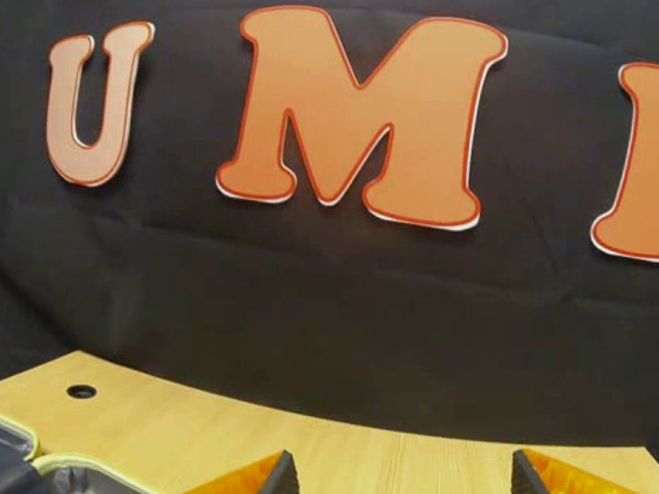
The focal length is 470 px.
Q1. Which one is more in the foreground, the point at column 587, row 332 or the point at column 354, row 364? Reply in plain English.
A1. the point at column 587, row 332

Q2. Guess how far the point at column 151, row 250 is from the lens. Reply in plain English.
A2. Looks like 68.6cm.

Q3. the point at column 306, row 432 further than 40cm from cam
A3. Yes

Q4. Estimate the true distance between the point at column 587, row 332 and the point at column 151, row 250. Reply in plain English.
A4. Somewhere around 64.1cm.

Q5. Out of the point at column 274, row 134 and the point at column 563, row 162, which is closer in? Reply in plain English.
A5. That's the point at column 563, row 162.

